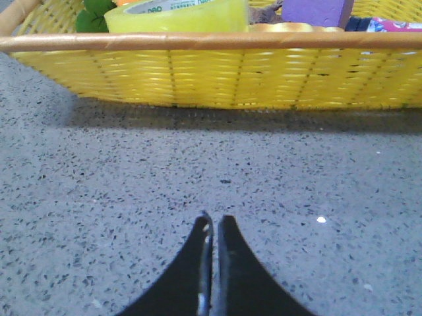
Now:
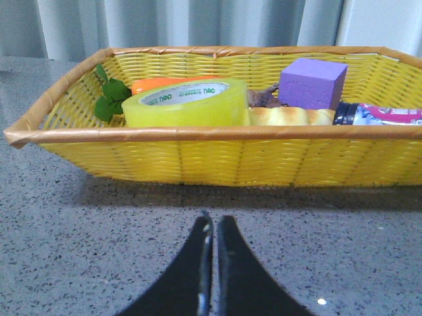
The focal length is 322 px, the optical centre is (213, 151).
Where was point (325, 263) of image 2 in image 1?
[326, 183]
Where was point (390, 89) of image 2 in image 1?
[405, 9]
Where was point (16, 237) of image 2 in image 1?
out of view
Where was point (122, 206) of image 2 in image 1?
[110, 128]
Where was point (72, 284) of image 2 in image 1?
[57, 202]
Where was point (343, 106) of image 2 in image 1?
[354, 21]
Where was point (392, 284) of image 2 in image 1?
[395, 203]
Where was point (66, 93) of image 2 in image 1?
[42, 3]
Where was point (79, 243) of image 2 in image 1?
[64, 164]
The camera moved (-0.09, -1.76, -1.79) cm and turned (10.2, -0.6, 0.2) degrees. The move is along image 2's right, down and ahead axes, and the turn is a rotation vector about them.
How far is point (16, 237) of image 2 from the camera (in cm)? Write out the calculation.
In image 1: out of view, so can't triangulate
Depth by eye ~ 21.8 cm
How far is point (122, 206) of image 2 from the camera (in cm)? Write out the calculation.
In image 1: (110, 128)
Lens distortion: small
Corrected for the turn = (110, 128) rotated by (-10.2, 0.6, -0.2) degrees = (113, 186)
Shift in y = 186 - 206 = -20 px
Pixels from centre = 186 - 151 = 35 px
Depth = (focal length * move down - pixels from centre * move ahead) / shift = (322 * (-1.76) - 35 * (-1.79)) / (-20) = (-566.72 - (-62.65)) / (-20) = -504.07 / (-20) = 25.2 cm
